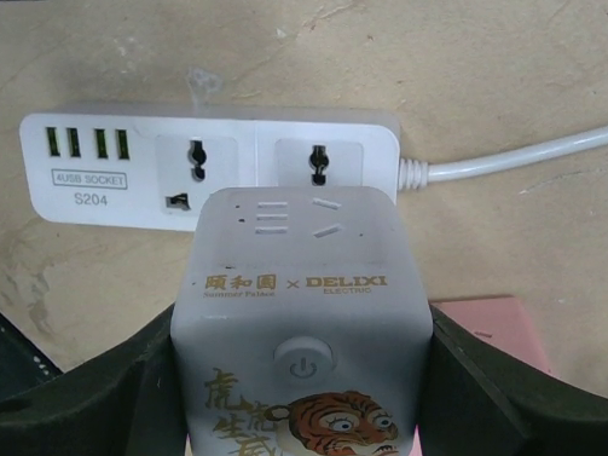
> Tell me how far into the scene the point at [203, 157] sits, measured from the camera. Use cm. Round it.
Estimated at 21 cm.
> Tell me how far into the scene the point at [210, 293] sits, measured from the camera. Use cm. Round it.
Estimated at 11 cm.
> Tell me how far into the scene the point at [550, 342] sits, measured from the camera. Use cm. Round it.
Estimated at 25 cm.
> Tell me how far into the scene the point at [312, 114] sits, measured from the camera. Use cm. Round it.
Estimated at 21 cm.
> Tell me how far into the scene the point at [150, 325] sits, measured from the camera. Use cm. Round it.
Estimated at 12 cm.
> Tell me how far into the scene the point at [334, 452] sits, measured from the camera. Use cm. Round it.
Estimated at 12 cm.
